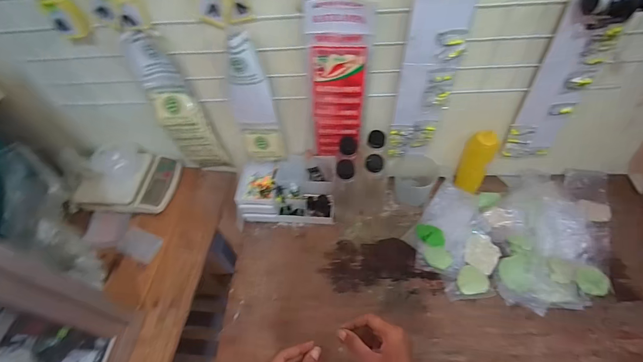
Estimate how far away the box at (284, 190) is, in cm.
85.1
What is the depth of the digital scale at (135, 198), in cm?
82.6
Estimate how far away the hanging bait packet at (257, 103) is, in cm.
70.6
